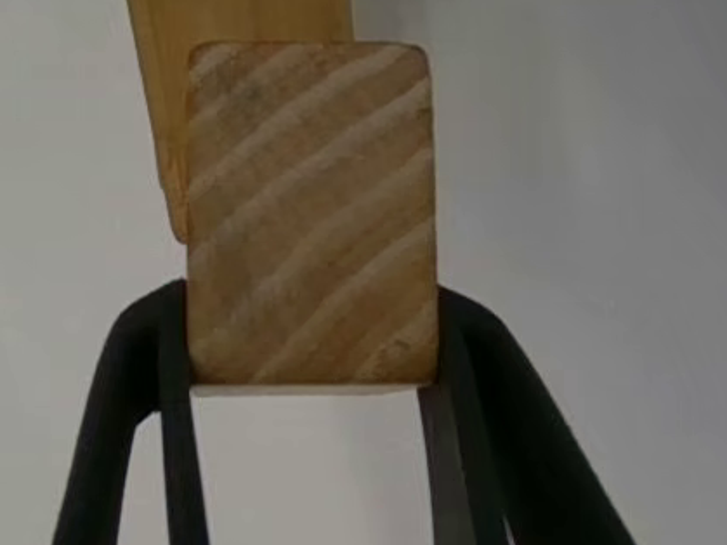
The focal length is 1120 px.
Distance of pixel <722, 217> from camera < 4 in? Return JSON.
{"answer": false}
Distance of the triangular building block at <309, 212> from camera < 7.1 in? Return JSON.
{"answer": true}
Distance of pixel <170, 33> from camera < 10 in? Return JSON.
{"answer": true}
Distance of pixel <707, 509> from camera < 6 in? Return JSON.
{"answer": false}
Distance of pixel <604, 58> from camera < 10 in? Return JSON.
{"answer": true}
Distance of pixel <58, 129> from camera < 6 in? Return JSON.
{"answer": false}
